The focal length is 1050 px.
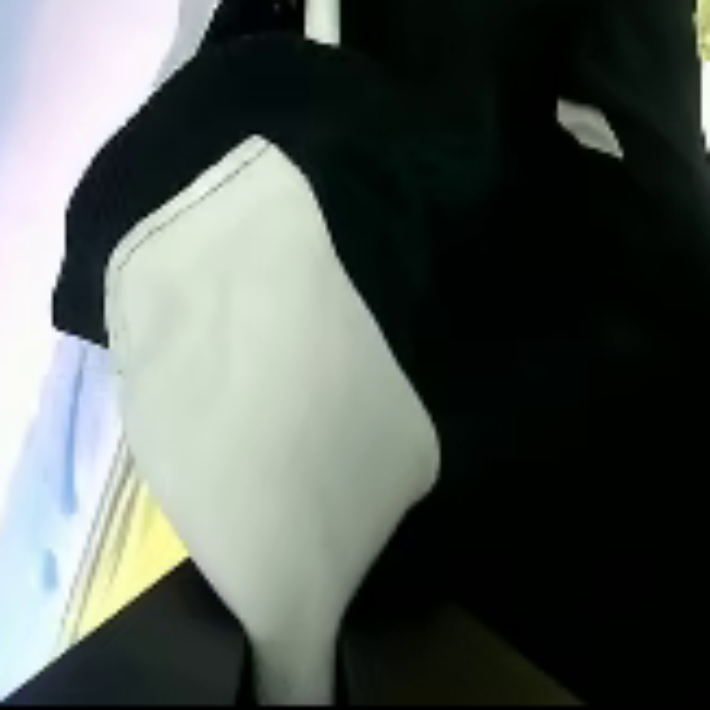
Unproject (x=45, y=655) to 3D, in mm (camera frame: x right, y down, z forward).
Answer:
(-170, 166, 566)

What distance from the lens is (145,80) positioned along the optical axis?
0.691m

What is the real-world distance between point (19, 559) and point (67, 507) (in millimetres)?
40

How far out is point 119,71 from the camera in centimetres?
69.6

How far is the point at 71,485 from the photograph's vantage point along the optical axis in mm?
595

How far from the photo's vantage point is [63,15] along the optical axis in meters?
0.721

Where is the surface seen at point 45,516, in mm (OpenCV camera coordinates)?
(-177, 93, 591)

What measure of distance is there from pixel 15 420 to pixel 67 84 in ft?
0.781

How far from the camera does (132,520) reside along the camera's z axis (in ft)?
1.904

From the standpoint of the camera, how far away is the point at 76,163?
675 millimetres

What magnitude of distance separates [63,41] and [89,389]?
0.261 metres

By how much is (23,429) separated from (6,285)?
99 millimetres

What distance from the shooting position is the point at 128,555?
1.880ft

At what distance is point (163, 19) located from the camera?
70.6 cm

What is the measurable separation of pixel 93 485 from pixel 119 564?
0.050 meters

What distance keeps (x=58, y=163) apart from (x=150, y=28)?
115 millimetres

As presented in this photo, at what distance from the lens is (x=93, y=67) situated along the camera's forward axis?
0.701 m

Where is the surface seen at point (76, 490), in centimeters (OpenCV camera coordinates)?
(-16.0, 7.8, 59.4)
